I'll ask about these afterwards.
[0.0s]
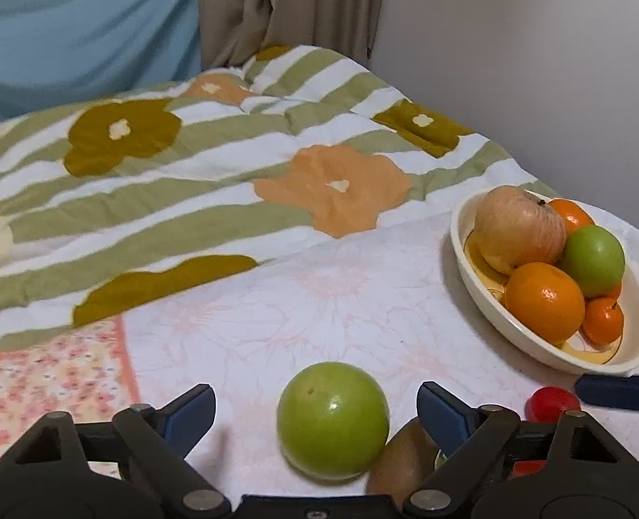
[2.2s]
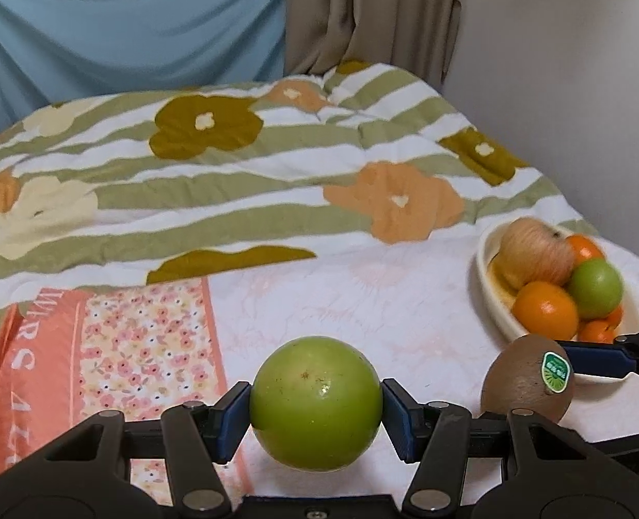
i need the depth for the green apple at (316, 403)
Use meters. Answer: Approx. 0.12 m
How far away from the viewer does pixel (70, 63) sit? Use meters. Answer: Approx. 0.99 m
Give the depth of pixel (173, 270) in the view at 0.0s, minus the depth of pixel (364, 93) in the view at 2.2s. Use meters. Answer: -0.57 m
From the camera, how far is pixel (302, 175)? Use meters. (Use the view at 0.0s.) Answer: Approx. 0.68 m
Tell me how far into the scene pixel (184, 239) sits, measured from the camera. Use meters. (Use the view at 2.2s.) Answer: Approx. 0.61 m
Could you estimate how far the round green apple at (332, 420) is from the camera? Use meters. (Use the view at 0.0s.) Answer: Approx. 0.14 m
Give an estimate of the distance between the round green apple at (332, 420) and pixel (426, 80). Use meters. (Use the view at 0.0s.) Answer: Approx. 1.27 m
